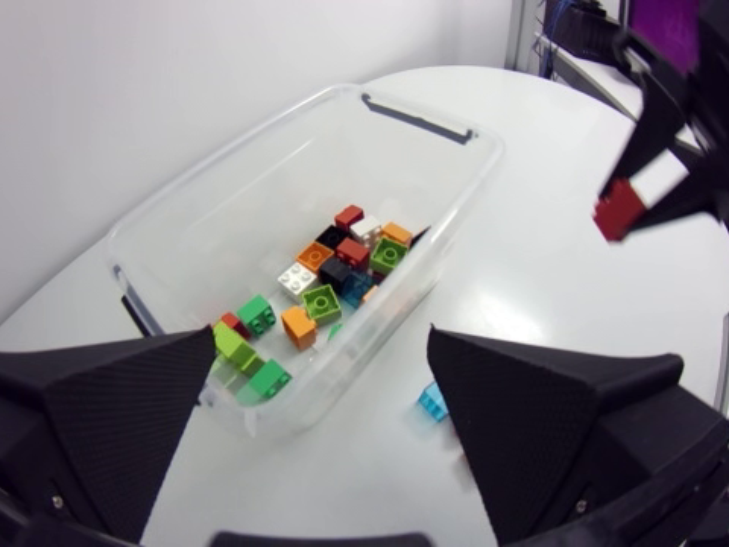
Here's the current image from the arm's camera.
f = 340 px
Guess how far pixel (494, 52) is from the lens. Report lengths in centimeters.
110.4 cm
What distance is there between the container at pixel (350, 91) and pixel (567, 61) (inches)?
46.1 in
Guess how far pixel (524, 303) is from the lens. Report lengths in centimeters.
36.9 cm
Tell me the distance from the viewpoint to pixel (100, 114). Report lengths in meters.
0.337 m
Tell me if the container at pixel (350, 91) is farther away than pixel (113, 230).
yes
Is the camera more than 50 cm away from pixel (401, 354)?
no
